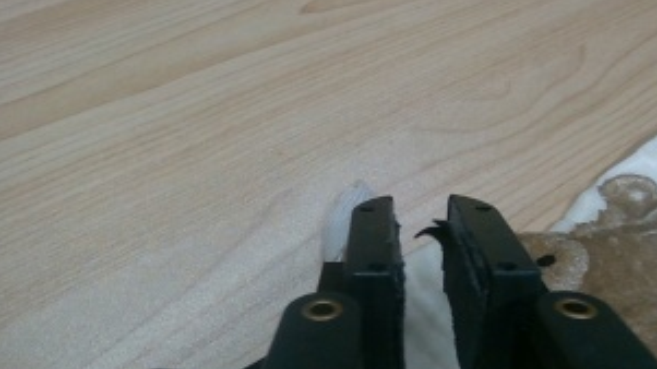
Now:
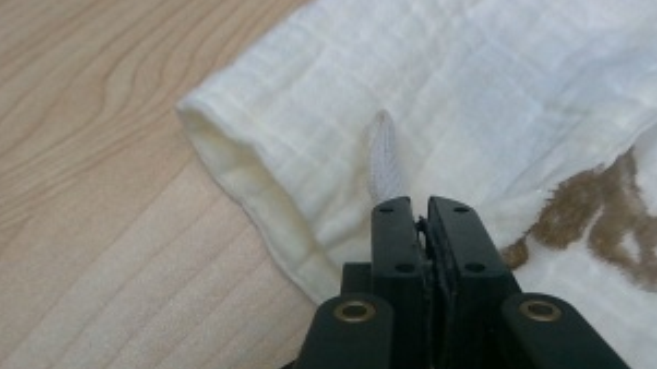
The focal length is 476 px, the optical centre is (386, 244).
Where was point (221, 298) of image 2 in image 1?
out of view
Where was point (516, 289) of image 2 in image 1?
on the gripper
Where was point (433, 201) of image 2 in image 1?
moved
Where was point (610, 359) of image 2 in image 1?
on the gripper
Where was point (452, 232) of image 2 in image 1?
on the gripper
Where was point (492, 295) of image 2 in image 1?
on the gripper
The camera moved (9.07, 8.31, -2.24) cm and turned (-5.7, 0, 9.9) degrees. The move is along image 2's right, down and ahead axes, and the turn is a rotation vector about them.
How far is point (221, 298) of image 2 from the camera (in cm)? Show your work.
Same point in image 1: out of view, so can't triangulate
Depth by eye ~ 11.9 cm
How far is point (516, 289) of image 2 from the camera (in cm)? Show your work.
Same point in image 1: it moves with the camera, so can't triangulate
Depth by eye ~ 8.4 cm
